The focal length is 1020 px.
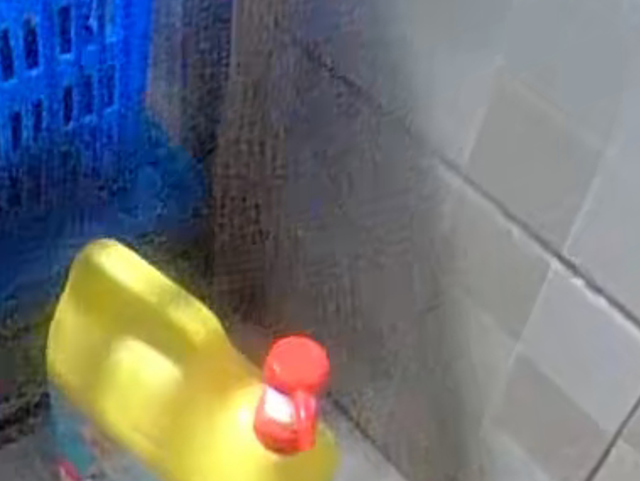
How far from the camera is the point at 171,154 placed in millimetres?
679

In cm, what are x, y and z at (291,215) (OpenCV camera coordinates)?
(-2.0, -1.7, 70.6)

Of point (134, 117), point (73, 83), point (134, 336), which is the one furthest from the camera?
point (134, 117)

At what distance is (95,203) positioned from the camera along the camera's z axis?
655mm

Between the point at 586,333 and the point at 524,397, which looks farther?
the point at 524,397

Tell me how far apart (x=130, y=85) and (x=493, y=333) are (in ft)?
0.864

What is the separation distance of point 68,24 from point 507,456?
1.218 ft

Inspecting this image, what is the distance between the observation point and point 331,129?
684mm

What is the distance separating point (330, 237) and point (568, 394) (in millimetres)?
193

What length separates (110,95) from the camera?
0.598 meters

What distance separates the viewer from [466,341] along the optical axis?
627 mm

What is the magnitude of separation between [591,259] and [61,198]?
1.049ft

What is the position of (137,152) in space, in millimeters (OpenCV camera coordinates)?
(-117, -57, 650)

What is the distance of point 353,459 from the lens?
730 millimetres

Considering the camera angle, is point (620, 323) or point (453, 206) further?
point (453, 206)

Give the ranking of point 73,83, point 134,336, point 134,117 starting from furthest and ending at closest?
point 134,117 → point 73,83 → point 134,336

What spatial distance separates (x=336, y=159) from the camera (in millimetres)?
681

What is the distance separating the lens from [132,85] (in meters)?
0.614

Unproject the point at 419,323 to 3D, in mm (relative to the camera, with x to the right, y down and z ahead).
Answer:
(63, 53, 653)

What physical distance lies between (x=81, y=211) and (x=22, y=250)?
0.154 feet

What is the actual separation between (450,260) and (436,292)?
0.099ft

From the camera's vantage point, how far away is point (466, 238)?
1.942 feet

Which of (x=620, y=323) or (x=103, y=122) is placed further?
(x=103, y=122)
